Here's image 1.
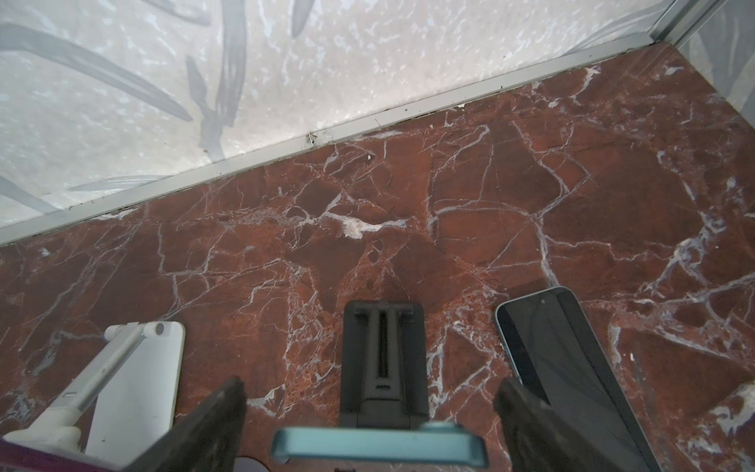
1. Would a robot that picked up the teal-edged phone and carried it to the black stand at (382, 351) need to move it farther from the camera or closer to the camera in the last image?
Farther.
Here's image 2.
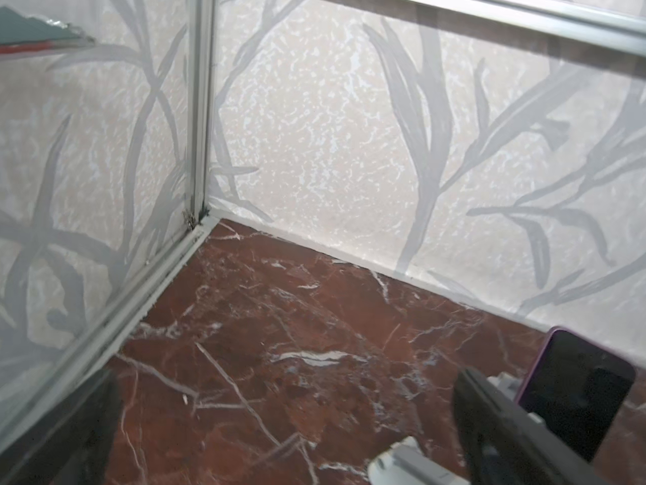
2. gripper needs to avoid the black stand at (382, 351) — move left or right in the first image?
Left.
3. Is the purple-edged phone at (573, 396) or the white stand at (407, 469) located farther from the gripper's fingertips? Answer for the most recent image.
The purple-edged phone.
